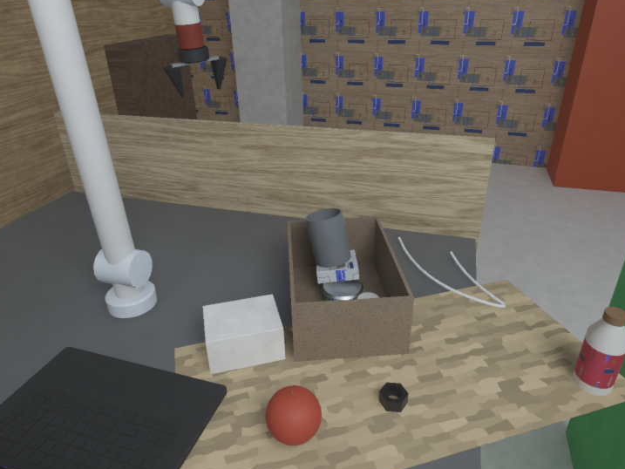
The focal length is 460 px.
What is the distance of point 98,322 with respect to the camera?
0.895m

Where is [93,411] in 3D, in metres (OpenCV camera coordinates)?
(-0.329, 0.266, 0.693)

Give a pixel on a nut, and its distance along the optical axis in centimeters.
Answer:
(391,402), 68.5 centimeters

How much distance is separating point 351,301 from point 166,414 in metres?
0.328

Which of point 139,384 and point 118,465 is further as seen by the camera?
point 139,384

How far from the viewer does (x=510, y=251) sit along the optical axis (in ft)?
7.466

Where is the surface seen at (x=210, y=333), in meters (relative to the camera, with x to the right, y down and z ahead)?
(-0.167, 0.163, 0.755)

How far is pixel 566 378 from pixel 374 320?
0.322 metres

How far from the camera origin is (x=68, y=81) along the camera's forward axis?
695mm

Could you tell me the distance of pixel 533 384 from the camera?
2.412ft

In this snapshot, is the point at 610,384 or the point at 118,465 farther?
the point at 610,384

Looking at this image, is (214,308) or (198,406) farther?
(214,308)

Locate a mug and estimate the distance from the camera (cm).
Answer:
(329, 237), 88.9 cm

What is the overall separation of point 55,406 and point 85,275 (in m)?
0.404

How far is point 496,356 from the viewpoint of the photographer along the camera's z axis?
2.595 ft

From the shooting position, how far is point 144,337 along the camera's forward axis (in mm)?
855

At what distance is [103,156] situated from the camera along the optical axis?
0.770 m

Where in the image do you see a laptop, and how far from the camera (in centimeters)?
[91, 425], 67.0 centimeters

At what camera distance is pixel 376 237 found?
39.61 inches

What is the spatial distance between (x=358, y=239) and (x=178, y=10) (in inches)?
24.92
